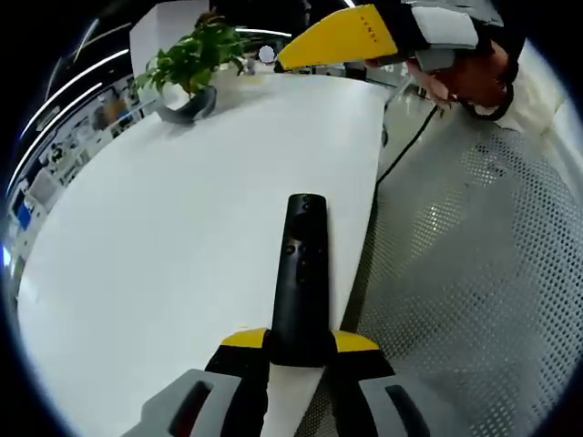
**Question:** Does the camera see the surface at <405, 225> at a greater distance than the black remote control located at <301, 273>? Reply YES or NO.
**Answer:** YES

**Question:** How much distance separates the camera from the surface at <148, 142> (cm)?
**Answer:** Approx. 34.8 centimeters

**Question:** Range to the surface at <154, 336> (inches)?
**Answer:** Approx. 4.3 inches

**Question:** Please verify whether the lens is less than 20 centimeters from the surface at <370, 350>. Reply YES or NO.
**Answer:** YES

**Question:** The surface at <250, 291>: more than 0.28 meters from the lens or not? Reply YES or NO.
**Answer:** NO

